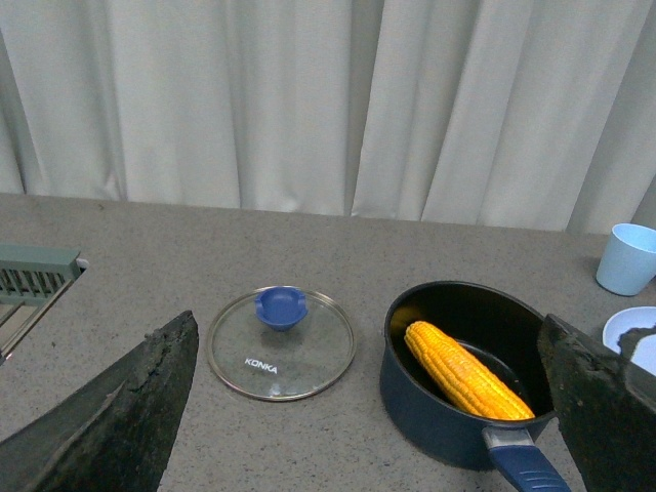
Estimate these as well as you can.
range to the spot at pixel 452,305: 18.0 in
estimated depth of the spot at pixel 549,139: 25.1 in
closest between the spot at pixel 598,195 and the spot at pixel 363,452: The spot at pixel 363,452
camera depth of the spot at pixel 441,294: 17.6 in
distance from camera to the spot at pixel 139,424: 2.9 in
